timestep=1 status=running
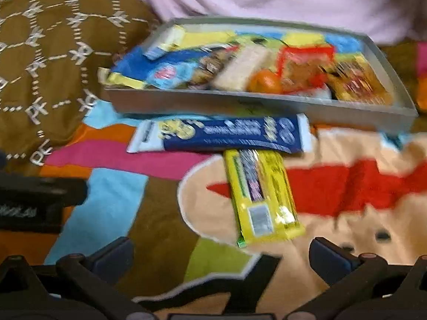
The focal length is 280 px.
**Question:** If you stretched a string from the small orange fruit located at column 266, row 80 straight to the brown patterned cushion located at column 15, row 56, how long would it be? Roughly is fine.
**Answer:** About 36 cm.

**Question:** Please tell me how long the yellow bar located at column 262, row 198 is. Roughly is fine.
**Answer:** About 8 cm.

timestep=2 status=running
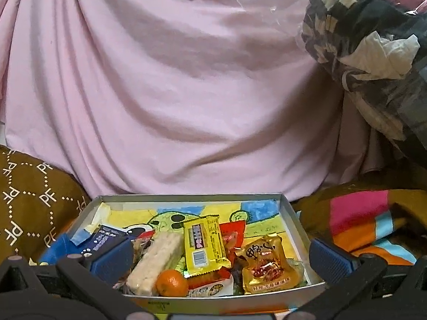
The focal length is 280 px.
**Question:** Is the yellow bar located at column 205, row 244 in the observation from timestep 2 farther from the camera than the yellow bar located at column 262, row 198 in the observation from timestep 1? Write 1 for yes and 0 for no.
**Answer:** 1

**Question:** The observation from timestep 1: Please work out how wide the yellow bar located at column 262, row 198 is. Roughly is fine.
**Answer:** About 5 cm.

